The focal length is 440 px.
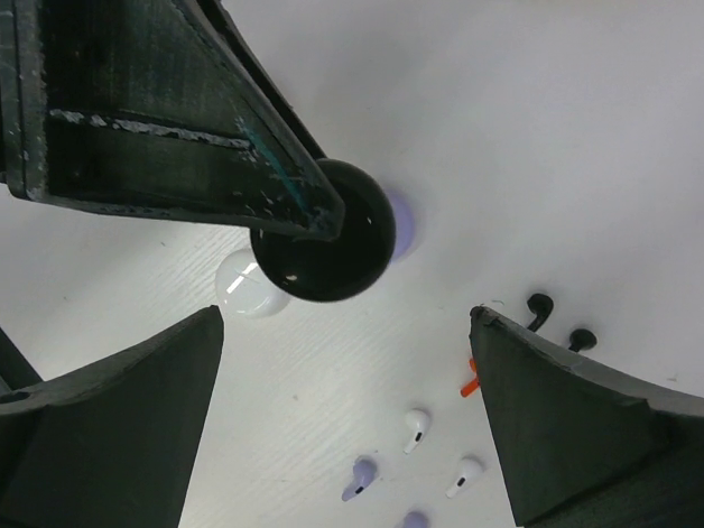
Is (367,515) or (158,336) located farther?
(367,515)

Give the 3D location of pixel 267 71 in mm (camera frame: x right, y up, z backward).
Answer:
(-60, 137, -310)

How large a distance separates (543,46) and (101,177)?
11.24 inches

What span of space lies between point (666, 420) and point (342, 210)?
0.09 metres

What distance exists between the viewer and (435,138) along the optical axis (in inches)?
11.78

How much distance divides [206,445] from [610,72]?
386 mm

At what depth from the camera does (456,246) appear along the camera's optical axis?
301 millimetres

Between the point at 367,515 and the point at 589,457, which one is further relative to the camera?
the point at 367,515

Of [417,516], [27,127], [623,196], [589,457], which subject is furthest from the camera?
[417,516]

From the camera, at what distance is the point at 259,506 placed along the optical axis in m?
0.33

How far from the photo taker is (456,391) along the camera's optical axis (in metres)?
0.30

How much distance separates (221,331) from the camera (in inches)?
5.80

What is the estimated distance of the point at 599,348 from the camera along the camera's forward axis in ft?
0.96

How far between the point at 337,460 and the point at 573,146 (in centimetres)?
27.3

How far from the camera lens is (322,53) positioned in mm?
305

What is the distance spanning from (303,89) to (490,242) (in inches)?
6.64

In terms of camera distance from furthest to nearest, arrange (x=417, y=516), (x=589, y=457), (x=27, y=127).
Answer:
(x=417, y=516)
(x=27, y=127)
(x=589, y=457)

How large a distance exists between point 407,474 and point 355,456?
0.04m

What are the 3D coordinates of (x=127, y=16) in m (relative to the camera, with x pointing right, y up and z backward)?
(-0.056, 0.061, -0.107)

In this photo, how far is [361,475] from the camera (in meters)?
0.31

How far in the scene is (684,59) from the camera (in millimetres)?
280

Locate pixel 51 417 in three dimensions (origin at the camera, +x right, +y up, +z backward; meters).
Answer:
(-0.045, -0.023, -0.064)
